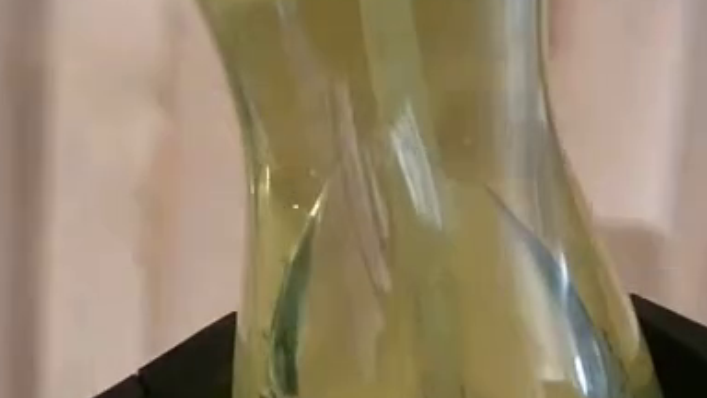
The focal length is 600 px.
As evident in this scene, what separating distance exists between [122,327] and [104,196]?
1.83 inches

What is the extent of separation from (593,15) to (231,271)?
15.6 centimetres

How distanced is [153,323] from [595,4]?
0.631ft

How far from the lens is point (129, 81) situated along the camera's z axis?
0.699 feet

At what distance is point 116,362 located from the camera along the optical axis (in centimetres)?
21.6

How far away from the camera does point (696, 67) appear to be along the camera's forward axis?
0.20 meters

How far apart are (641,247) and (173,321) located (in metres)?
0.17

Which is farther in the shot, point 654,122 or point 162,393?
point 654,122

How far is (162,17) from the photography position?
0.21 metres

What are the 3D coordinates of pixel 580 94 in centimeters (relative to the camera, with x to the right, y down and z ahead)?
(8.1, -3.7, 20.6)

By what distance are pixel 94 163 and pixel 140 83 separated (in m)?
0.03

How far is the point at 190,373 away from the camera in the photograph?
7.4 centimetres

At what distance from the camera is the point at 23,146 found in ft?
0.71

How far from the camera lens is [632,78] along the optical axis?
0.20 m

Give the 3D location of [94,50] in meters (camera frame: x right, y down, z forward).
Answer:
(-0.089, -0.051, 0.214)

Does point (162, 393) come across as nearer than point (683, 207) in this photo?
Yes

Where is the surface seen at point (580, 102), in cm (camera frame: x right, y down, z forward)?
(8.1, -3.4, 20.6)

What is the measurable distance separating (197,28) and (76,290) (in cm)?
10.1

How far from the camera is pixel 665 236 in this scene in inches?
8.10

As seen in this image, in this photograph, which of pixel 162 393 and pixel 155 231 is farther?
pixel 155 231

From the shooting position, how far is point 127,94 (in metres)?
0.21
